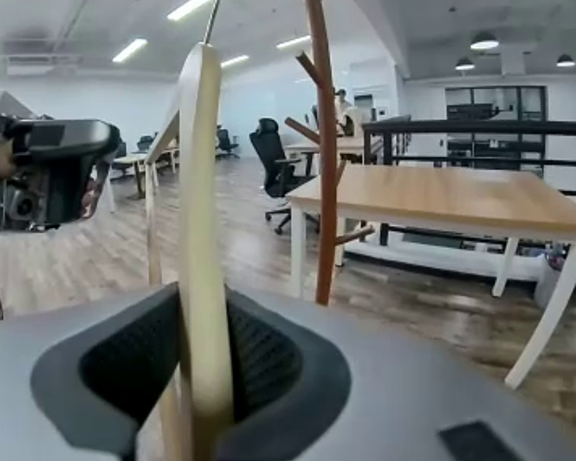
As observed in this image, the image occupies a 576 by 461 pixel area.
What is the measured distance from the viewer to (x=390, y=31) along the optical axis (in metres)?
2.75

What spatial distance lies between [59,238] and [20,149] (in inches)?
119.56

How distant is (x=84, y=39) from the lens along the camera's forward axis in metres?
2.65

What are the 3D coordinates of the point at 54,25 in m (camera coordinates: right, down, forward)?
(-3.622, -3.237, 1.760)

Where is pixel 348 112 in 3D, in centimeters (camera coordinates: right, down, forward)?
(109.8, -186.6, 387.0)

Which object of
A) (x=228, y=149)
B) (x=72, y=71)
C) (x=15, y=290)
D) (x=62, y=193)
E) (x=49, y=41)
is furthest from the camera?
(x=228, y=149)

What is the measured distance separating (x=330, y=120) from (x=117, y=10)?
15.527 ft

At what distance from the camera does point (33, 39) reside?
177.5 cm

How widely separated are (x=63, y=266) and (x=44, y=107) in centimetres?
379.0

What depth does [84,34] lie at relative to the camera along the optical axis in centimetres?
249.9

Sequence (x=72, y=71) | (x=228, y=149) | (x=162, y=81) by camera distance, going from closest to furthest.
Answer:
(x=72, y=71)
(x=162, y=81)
(x=228, y=149)

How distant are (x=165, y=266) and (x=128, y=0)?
4.18 metres

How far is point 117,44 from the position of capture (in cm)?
328.7

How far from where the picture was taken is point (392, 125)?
5.298 ft

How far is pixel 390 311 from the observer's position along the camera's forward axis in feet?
4.97

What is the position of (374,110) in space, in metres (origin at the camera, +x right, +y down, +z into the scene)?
(2.276, -2.758, 5.714)

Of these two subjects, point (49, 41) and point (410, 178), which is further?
point (49, 41)

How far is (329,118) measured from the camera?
442 mm

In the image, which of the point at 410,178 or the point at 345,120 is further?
the point at 345,120

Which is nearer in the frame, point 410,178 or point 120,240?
point 410,178

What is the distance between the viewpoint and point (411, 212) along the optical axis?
880mm

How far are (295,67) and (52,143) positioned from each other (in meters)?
6.57

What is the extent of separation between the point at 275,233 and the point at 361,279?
3.172ft
